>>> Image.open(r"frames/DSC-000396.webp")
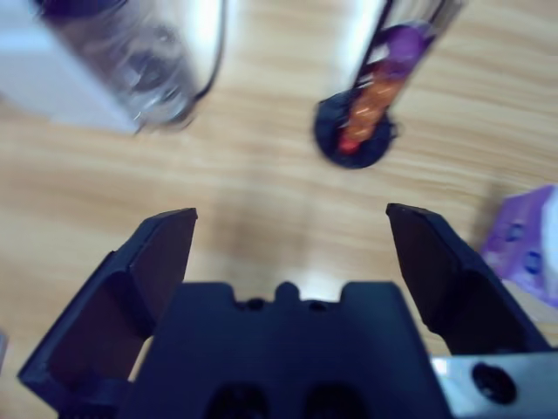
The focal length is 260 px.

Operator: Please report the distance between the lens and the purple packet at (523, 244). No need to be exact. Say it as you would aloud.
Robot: twenty-seven centimetres
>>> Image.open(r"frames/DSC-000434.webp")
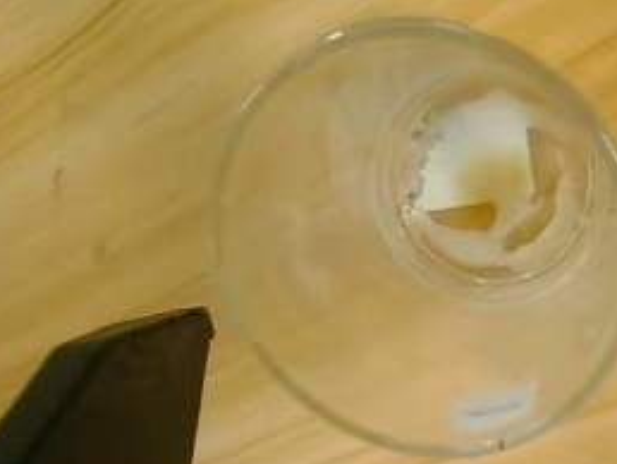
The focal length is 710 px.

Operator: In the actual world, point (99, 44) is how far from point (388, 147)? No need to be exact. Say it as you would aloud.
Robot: nine centimetres
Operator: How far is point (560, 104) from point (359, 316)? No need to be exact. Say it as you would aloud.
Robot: eight centimetres
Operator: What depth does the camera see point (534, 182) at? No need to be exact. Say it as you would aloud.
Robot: nineteen centimetres
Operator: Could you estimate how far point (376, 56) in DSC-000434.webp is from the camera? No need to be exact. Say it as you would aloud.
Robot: nineteen centimetres
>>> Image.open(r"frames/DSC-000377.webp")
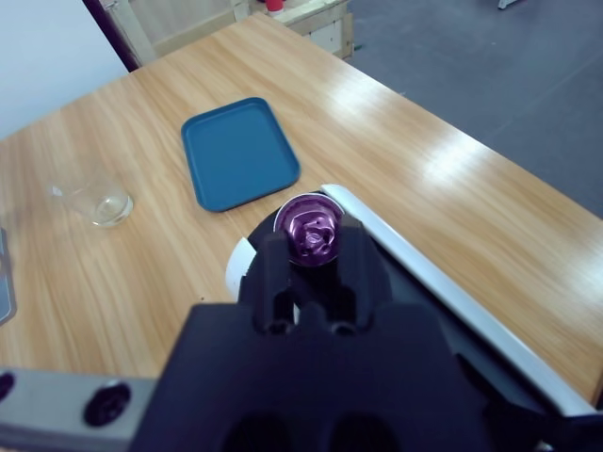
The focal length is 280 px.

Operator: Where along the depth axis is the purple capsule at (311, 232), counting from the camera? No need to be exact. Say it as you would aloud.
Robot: twelve centimetres
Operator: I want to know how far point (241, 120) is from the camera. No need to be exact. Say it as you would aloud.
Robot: fifty-three centimetres
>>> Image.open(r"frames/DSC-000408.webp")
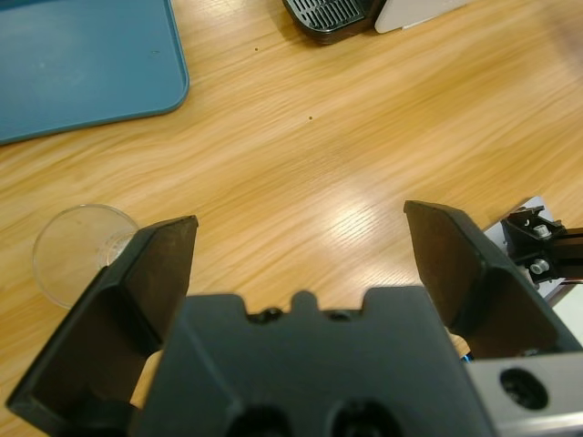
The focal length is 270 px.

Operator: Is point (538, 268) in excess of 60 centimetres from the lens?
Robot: no
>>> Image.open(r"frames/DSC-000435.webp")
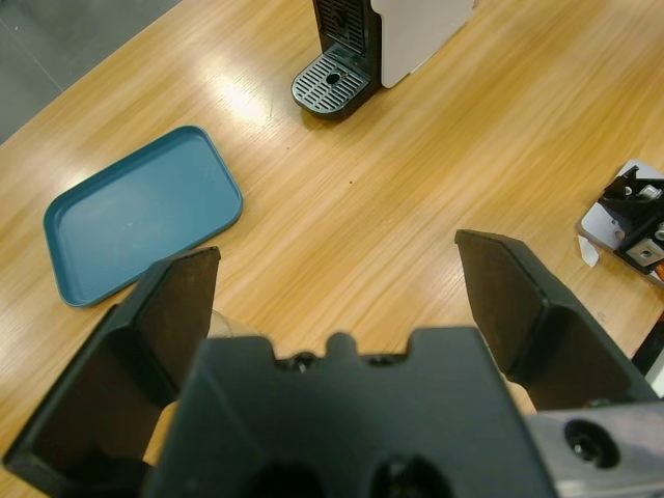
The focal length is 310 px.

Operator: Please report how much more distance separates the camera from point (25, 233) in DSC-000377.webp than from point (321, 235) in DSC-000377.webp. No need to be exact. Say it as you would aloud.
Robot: thirty-four centimetres
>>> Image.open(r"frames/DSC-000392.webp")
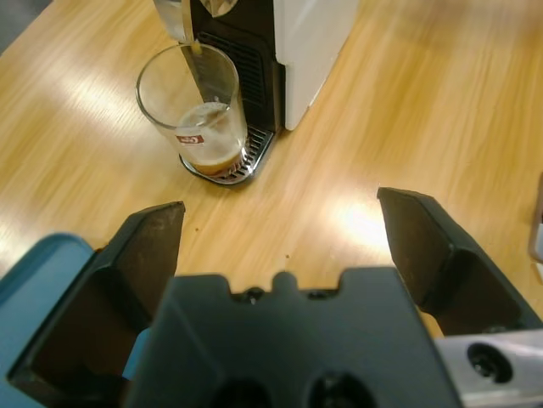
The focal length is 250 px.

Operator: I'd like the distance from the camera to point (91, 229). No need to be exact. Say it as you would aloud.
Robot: twenty-six centimetres
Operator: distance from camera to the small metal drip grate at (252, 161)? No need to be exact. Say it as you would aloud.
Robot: twenty-five centimetres
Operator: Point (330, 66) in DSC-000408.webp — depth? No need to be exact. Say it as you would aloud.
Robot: thirty-two centimetres
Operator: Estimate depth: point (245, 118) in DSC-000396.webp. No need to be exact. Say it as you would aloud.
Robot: thirty-six centimetres
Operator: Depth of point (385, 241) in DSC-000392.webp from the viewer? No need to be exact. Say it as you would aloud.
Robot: twenty-six centimetres
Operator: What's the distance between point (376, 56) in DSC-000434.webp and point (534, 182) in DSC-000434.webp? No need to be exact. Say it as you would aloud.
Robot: five centimetres
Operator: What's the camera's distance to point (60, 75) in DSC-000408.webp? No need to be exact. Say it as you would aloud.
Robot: twenty-seven centimetres
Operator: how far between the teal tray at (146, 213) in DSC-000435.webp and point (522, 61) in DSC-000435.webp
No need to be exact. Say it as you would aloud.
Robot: fifty-two centimetres
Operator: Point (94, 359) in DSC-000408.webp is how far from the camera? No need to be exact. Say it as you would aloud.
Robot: seven centimetres
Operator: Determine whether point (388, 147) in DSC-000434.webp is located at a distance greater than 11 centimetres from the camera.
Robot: yes
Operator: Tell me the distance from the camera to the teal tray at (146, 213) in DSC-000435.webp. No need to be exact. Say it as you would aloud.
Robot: thirty-nine centimetres
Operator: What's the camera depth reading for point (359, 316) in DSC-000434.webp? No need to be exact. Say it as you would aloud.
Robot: nineteen centimetres
